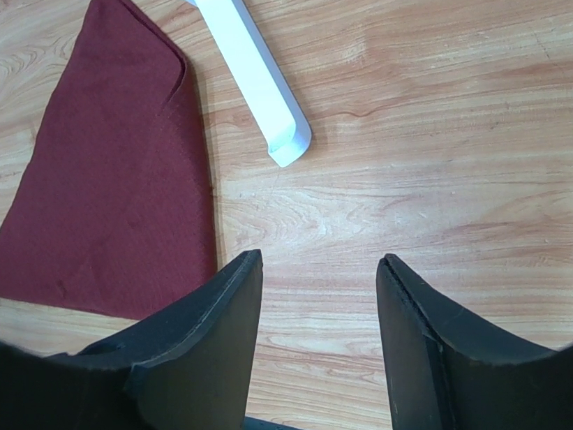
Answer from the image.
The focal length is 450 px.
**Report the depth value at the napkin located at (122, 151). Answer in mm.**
466

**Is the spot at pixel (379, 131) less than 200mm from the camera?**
no

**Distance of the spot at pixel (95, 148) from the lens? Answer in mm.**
491

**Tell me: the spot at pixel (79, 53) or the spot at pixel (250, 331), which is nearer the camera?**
spot at pixel (250, 331)

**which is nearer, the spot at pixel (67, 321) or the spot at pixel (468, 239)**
spot at pixel (468, 239)

